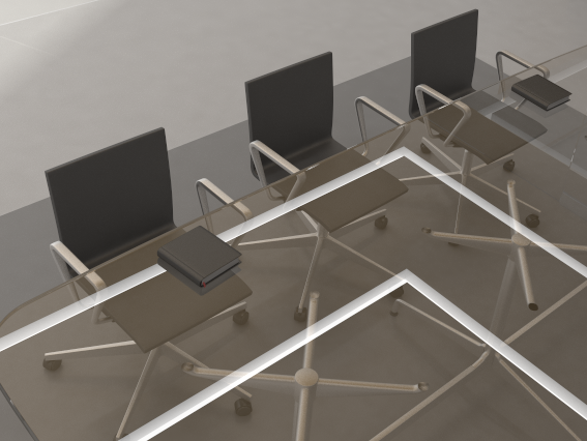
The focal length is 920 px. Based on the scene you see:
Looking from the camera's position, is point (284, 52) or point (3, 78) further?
point (284, 52)

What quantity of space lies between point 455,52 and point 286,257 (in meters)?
1.66

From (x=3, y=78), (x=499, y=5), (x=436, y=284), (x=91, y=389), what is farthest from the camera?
(x=499, y=5)

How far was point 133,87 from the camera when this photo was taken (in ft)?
15.7

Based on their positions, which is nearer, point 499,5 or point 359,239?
point 359,239

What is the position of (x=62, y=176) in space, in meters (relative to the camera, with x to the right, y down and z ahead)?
(-0.70, -0.14, 2.90)

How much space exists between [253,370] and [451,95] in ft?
6.86

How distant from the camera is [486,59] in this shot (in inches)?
208

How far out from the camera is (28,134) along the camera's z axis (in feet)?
14.4

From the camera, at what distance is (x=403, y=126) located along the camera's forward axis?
3329 millimetres

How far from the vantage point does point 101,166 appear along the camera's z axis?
9.79ft

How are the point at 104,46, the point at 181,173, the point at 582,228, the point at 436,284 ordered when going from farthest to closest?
1. the point at 104,46
2. the point at 181,173
3. the point at 582,228
4. the point at 436,284

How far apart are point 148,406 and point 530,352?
3.35 feet

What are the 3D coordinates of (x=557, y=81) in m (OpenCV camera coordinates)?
(1.08, -0.57, 3.67)

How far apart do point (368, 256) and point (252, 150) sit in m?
0.79

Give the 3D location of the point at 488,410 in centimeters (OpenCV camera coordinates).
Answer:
(50, 48, 233)

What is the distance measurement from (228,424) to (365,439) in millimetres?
334

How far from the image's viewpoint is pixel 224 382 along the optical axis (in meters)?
2.37

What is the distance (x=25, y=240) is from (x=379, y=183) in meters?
1.57

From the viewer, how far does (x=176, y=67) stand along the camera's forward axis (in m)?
4.96

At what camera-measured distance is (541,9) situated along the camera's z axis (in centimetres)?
585

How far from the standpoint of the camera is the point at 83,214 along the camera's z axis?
9.87 feet
